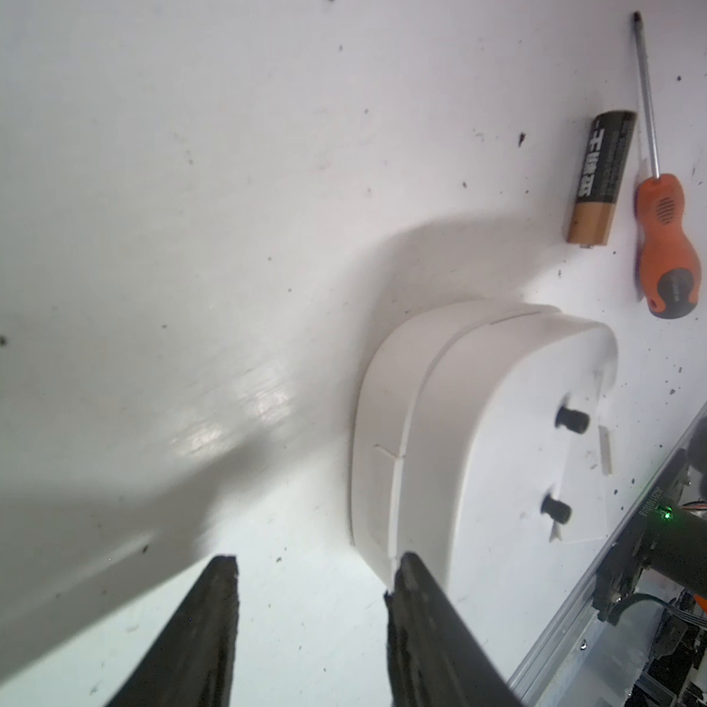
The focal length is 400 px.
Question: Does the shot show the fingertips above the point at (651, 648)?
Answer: Yes.

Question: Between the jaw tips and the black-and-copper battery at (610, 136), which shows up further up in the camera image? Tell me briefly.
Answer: The black-and-copper battery at (610, 136) is further up in the camera image.

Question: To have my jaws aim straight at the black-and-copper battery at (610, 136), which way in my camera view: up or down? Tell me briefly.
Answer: Camera frame says up.

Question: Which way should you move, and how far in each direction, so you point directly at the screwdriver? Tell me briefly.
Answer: Approximately 7.4 in to the right and 1.3 in up.

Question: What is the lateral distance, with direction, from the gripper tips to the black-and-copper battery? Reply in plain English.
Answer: 4.5 in to the right to line up with the black-and-copper battery.

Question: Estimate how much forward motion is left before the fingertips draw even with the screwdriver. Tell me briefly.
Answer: Approx. 5.8 in.

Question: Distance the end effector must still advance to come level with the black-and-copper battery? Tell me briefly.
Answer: Roughly 4.4 in ahead of the tips.

